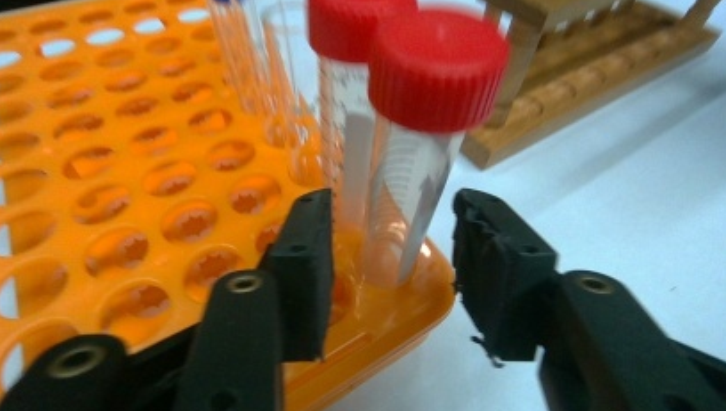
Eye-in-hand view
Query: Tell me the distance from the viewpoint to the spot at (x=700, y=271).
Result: Looks like 0.176 metres.
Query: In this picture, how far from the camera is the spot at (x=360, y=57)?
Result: Roughly 0.069 metres from the viewpoint.
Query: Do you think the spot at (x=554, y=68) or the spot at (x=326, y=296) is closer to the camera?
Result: The spot at (x=326, y=296) is closer to the camera.
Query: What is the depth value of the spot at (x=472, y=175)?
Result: Estimated at 0.208 metres.
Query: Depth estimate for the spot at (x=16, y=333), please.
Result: I'd say 0.099 metres.
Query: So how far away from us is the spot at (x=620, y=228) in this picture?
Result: Approximately 0.189 metres.
